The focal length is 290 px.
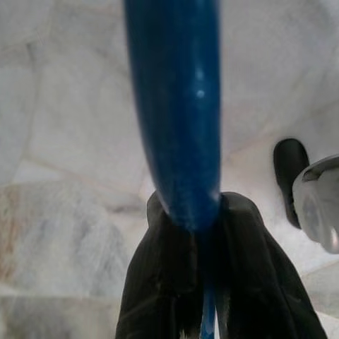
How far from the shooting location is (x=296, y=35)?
57.9 cm

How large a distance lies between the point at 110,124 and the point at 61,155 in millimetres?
160

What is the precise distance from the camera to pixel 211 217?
0.231ft

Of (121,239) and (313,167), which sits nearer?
(313,167)

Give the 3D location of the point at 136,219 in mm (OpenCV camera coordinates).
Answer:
(-83, 125, 720)

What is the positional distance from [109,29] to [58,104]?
0.222m

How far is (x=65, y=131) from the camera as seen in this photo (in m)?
0.726

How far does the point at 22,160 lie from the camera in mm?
773

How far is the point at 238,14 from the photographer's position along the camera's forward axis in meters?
0.597

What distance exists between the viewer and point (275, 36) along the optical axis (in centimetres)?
58.7

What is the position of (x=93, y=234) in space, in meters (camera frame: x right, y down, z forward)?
(-0.199, 0.170, 0.754)

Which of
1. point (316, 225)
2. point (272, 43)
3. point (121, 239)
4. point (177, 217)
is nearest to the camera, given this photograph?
point (177, 217)

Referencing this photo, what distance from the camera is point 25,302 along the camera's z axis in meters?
0.842

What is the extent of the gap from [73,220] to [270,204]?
0.497m

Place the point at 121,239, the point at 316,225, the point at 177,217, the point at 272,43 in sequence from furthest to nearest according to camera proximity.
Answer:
1. the point at 121,239
2. the point at 272,43
3. the point at 316,225
4. the point at 177,217

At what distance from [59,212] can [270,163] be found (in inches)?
21.51

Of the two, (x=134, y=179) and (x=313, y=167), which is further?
(x=134, y=179)

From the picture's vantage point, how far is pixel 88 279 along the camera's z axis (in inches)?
30.73

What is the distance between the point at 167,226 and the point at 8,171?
0.846 meters

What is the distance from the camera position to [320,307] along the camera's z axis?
0.654m

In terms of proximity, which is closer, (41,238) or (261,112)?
(261,112)

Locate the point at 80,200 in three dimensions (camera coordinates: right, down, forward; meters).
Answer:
(-0.232, 0.082, 0.746)
